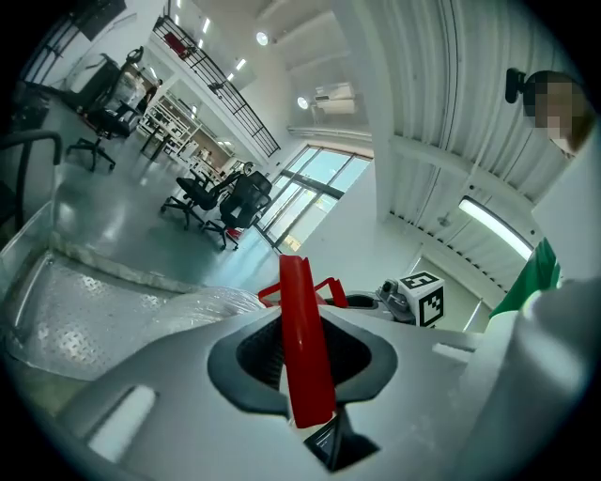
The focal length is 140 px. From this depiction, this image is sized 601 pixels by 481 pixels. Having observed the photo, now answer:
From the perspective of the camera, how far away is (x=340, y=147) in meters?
4.84

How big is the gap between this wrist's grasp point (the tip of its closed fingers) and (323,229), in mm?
3611

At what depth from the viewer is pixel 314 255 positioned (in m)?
3.51

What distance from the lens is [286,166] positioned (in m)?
6.07

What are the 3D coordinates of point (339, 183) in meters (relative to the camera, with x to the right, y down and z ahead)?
(1.325, -1.814, 4.433)

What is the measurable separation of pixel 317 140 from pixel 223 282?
635.8 centimetres

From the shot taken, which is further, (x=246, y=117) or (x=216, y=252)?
(x=246, y=117)

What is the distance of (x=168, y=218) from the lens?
1.32m

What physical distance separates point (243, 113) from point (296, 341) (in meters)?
7.24

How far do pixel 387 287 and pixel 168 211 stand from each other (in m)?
2.20

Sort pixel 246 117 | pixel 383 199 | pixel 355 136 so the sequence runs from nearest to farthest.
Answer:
pixel 383 199, pixel 355 136, pixel 246 117

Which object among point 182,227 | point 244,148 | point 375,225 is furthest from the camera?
point 244,148

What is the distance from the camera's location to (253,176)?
1.62m

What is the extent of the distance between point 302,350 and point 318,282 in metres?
3.29

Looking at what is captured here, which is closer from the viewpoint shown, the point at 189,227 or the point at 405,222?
the point at 189,227

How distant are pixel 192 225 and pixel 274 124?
6.55 meters

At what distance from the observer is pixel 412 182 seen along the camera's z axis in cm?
174.3

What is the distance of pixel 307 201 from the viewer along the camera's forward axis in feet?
15.70

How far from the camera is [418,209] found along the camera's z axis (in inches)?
82.34

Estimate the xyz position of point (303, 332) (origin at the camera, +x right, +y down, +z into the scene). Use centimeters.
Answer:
(0.3, 5.6, 7.6)

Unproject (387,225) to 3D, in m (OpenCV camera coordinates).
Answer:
(1.989, -0.285, 2.913)

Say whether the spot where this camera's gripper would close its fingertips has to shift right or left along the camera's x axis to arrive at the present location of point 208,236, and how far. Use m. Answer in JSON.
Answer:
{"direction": "left", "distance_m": 1.310}

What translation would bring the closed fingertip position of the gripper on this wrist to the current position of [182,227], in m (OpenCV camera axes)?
(-1.419, -0.183, 1.331)

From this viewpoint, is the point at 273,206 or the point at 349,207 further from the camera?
the point at 273,206

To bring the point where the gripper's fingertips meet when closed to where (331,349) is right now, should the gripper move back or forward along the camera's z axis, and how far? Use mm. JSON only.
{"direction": "back", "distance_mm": 35}

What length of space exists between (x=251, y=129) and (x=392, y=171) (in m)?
6.16

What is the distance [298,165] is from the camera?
5.84 metres
